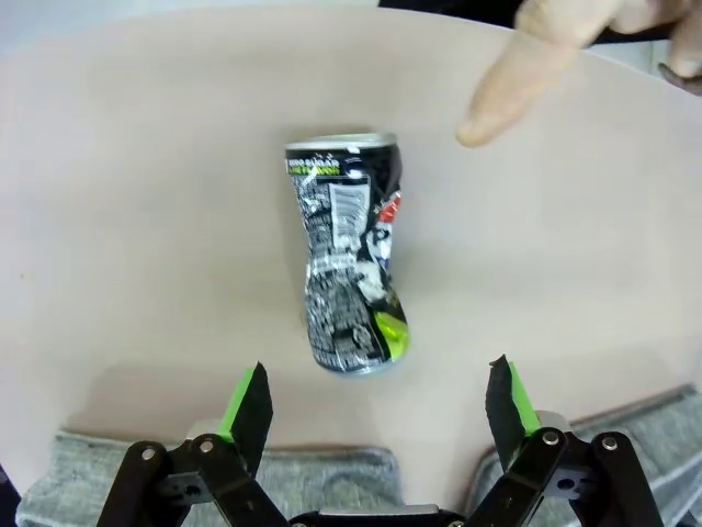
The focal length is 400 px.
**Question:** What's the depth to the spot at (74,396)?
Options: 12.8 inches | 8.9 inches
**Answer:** 8.9 inches

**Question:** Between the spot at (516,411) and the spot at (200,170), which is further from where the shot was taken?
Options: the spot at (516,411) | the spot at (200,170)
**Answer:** the spot at (200,170)

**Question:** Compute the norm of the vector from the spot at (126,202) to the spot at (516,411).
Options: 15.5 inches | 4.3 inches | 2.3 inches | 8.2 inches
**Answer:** 8.2 inches

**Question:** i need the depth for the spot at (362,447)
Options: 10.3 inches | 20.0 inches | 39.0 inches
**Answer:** 10.3 inches

